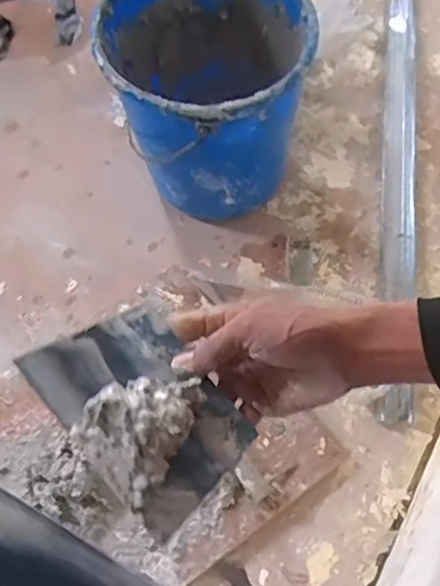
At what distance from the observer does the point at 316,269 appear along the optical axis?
33.76 inches

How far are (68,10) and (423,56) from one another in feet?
2.057

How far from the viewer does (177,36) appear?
86.1cm

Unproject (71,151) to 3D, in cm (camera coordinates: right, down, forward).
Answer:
(-23.4, -22.2, 98.4)

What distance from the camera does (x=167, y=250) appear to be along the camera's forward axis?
0.884 meters

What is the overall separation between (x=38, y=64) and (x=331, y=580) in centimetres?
93.8

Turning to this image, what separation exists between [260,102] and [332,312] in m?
0.352

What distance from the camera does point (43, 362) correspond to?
0.389 m

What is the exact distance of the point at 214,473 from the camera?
15.15 inches

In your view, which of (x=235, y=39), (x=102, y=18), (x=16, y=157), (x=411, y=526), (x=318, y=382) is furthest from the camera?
(x=16, y=157)

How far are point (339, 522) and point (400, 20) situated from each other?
0.859m

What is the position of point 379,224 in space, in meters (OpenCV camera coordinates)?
(0.237, -0.101, 0.878)

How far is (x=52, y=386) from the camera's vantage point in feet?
1.256

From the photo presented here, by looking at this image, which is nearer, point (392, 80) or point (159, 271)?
point (159, 271)

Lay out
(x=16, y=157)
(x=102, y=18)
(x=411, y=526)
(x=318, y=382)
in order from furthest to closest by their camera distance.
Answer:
(x=16, y=157) → (x=102, y=18) → (x=411, y=526) → (x=318, y=382)

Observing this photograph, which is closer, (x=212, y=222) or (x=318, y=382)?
(x=318, y=382)

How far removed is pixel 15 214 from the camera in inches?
36.68

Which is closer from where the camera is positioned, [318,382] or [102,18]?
[318,382]

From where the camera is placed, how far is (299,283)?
85.4cm

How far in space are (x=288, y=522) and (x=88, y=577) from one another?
0.466 metres

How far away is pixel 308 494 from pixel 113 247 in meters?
0.451

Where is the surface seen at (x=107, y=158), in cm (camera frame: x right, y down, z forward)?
(-17.5, -20.9, 96.8)

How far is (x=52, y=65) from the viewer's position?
1066mm
